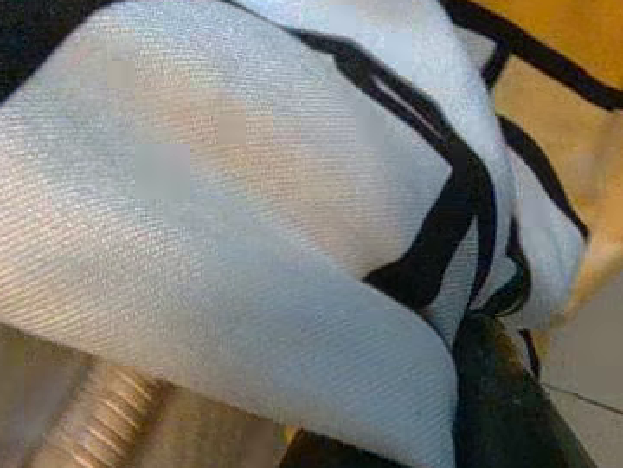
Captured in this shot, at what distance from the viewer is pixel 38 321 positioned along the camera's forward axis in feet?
0.204

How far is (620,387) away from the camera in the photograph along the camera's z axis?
0.610 meters

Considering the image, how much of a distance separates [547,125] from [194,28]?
107 millimetres

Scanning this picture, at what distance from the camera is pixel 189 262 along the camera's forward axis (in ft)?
0.200

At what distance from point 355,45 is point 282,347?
42 millimetres

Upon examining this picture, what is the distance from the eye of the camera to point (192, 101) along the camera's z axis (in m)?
0.065

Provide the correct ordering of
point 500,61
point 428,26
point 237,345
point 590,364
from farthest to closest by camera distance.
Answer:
point 590,364 > point 500,61 > point 428,26 > point 237,345

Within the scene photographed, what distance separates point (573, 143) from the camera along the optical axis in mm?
159

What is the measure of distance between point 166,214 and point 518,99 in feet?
0.349

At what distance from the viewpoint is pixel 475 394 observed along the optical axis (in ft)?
0.227

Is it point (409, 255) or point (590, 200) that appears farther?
point (590, 200)

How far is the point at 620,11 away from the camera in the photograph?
0.491 feet

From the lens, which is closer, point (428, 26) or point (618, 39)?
point (428, 26)

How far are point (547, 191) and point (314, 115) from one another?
0.318 feet

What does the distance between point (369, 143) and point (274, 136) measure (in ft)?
0.033

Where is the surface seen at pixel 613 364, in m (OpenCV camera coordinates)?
(0.275, 0.119, 0.618)

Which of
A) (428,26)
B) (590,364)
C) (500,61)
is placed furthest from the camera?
(590,364)

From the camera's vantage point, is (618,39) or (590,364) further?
(590,364)

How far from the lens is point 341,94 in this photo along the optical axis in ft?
0.232

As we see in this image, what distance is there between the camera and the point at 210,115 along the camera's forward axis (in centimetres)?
6.5

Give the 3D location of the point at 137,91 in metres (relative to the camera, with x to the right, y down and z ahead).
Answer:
(-0.015, -0.013, 0.065)

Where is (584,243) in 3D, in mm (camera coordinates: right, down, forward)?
(62, 2, 156)
